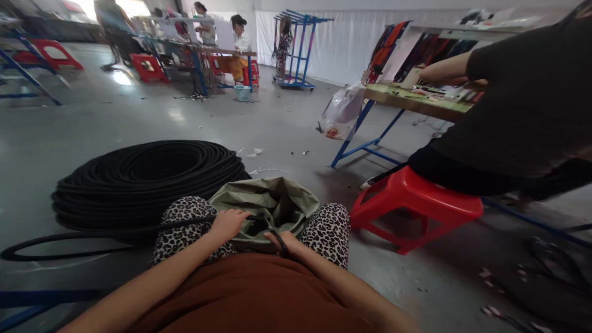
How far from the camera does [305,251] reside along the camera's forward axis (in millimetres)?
375

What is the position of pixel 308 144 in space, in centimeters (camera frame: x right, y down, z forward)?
(13.7, -32.7, 176.4)

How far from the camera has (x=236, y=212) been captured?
17.42 inches

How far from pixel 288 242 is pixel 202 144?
2.834 feet

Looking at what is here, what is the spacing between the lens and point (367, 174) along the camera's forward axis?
1.417 m

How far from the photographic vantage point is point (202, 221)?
1.463 feet

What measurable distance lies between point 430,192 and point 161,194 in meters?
1.114

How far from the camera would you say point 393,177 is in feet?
2.525

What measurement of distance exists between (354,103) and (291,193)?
0.763 m

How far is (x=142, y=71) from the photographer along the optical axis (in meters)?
2.610

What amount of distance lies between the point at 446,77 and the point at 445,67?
7.4 centimetres

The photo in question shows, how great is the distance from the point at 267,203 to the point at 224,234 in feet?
1.480

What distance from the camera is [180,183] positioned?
0.715 m

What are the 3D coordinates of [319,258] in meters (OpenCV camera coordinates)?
(0.053, 0.282, 0.354)

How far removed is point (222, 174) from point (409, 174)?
0.896 m

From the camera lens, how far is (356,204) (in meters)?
0.958

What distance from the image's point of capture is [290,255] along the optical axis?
15.06 inches

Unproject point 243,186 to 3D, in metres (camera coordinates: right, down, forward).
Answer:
(-0.271, 0.139, 0.804)
